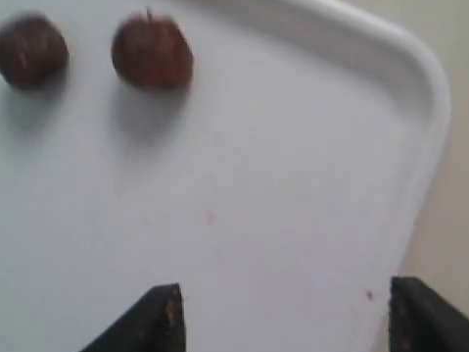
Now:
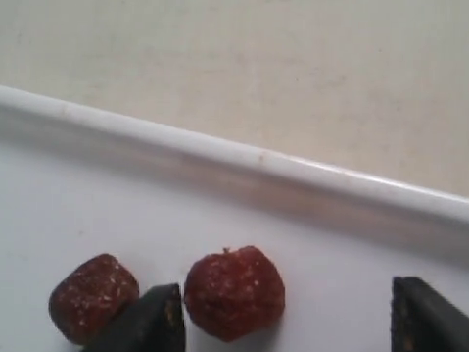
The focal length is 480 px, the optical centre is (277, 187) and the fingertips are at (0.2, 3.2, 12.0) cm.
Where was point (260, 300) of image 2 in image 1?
[175, 56]
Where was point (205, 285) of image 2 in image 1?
[130, 38]
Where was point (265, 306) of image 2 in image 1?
[179, 62]
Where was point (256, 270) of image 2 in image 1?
[172, 35]
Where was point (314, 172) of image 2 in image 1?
out of view
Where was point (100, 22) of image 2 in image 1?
out of view
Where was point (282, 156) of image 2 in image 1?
out of view
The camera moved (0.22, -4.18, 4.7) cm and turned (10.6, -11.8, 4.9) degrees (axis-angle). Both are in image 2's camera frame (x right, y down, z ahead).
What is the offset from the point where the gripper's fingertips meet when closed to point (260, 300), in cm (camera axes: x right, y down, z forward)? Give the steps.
Match in image 1: (175, 56)
Lens distortion: small
Corrected for the turn = (175, 56) rotated by (-10.6, 11.8, -4.9) degrees = (271, 154)
Parallax in y = 154 - 300 = -146 px
Pixels from centre = 154 - 187 = -33 px
Depth = (focal length · move down - pixels from centre · move ahead) / parallax = (480 · (-4.18) - (-33) · 4.7) / (-146) = (-2006.4 - (-155.1)) / (-146) = -1851.3 / (-146) = 12.7 cm
Right of the camera = (x - centre x) · depth / focal length = (260 - 277) · 12.7 / 480 = -0.4 cm
Down from the camera = (y - centre y) · depth / focal length = (300 - 187) · 12.7 / 480 = 3.0 cm
From the fingertips = (right, down, depth) - fingertips = (-0.4, 3.0, 12.7) - (0.2, 3.2, 12.0) = (-0.6, -0.2, 0.7) cm
Between the fingers? maybe
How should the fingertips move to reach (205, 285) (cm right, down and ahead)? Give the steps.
Match in image 1: (130, 38)
Lens distortion: small
Corrected for the turn = (130, 38) rotated by (-10.6, 11.8, -4.9) degrees = (229, 143)
Parallax in y = 143 - 285 = -142 px
Pixels from centre = 143 - 187 = -44 px
Depth = (focal length · move down - pixels from centre · move ahead) / parallax = (480 · (-4.18) - (-44) · 4.7) / (-142) = (-2006.4 - (-206.8)) / (-142) = -1799.6 / (-142) = 12.7 cm
Right of the camera = (x - centre x) · depth / focal length = (205 - 277) · 12.7 / 480 = -1.9 cm
Down from the camera = (y - centre y) · depth / focal length = (285 - 187) · 12.7 / 480 = 2.6 cm
From the fingertips = (right, down, depth) - fingertips = (-1.9, 2.6, 12.7) - (0.2, 3.2, 12.0) = (-2.1, -0.6, 0.7) cm
Between the fingers? maybe
